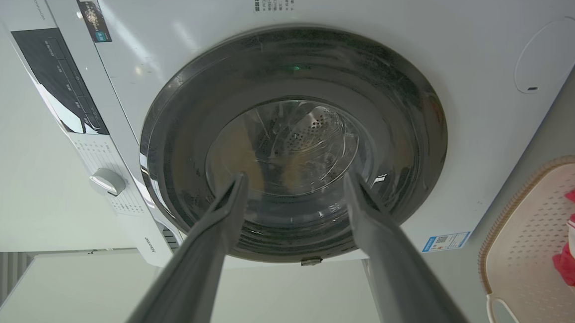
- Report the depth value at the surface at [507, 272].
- Approximately 17.0 inches
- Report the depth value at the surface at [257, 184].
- Approximately 20.1 inches
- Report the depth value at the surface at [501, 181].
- Approximately 20.4 inches
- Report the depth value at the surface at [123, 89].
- Approximately 14.0 inches
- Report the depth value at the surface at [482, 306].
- Approximately 24.8 inches
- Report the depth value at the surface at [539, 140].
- Approximately 18.1 inches
